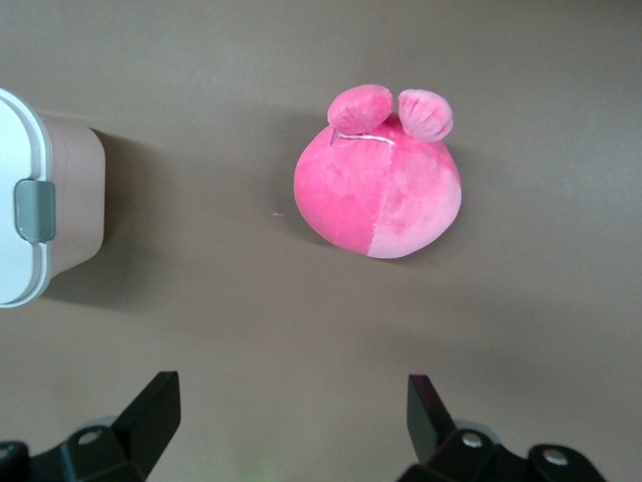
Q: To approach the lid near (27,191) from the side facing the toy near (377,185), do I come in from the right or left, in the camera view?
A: Right
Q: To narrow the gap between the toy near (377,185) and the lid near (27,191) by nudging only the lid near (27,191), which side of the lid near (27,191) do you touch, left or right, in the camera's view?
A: Left
